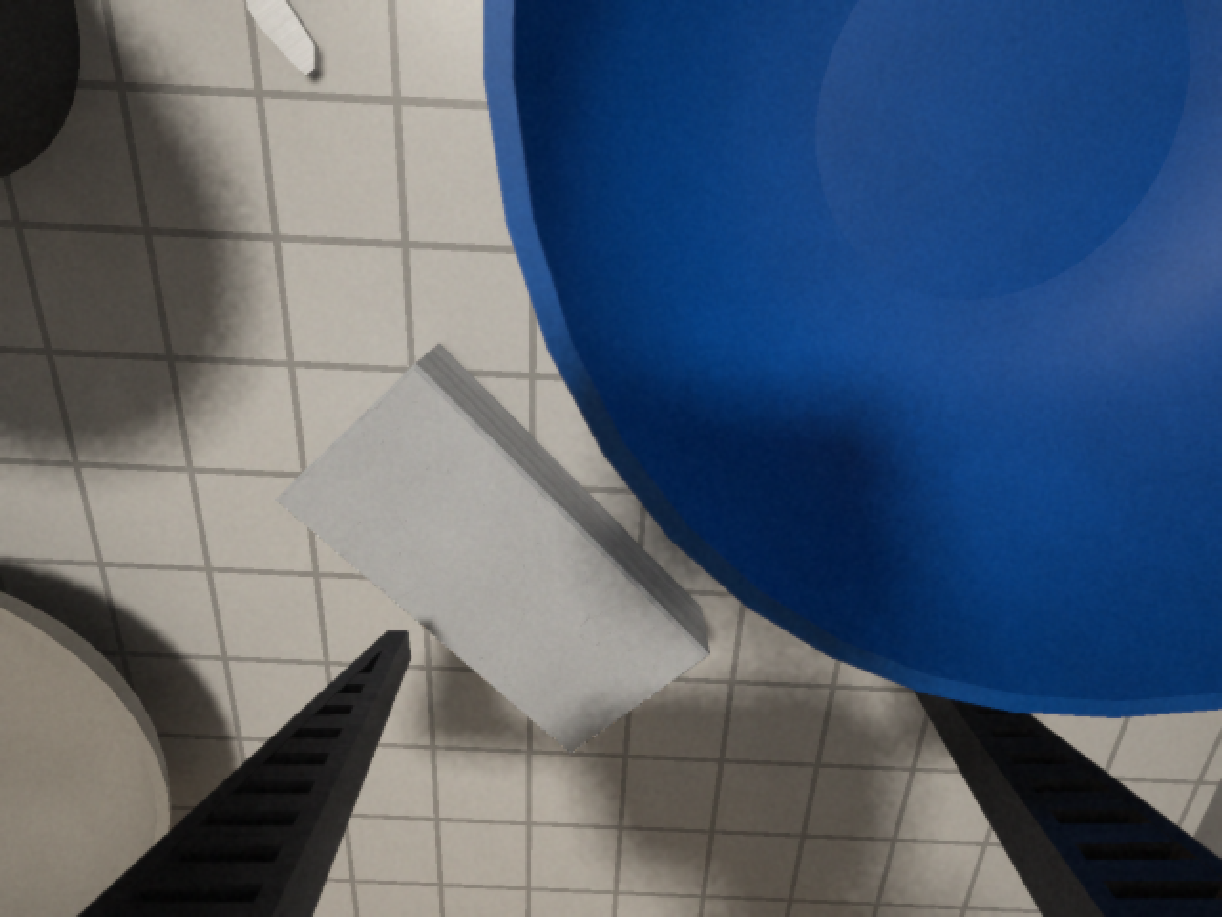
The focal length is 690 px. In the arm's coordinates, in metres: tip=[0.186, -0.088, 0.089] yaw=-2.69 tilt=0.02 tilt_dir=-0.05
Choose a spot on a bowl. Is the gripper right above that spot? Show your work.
Bowl: pixel (898, 318)
Going straight down, the gripper lands at: (651, 614)
Gap right in the image ≈ 0.048 m
Gap up in the image ≈ 0.059 m
Image right, in the arm's axes = (cos(yaw), sin(yaw)) = (cos(-2.69), sin(-2.69)) = (-0.900, -0.436)
Image up, in the arm's axes = (-sin(yaw), cos(yaw)) = (0.436, -0.900)
Move = gap right × image right + gap up × image up = 0.048 × (-0.900, -0.436) + 0.059 × (0.436, -0.900) = (-0.017, -0.074) m
Goal = tip + move = (0.186, -0.088) + (-0.017, -0.074) = (0.169, -0.162) m
Distance to move = √((-0.017)² + (-0.074)²) = 0.076 m
Lined up (within 0.02 m)? 0.076 ≥ 0.02, so no
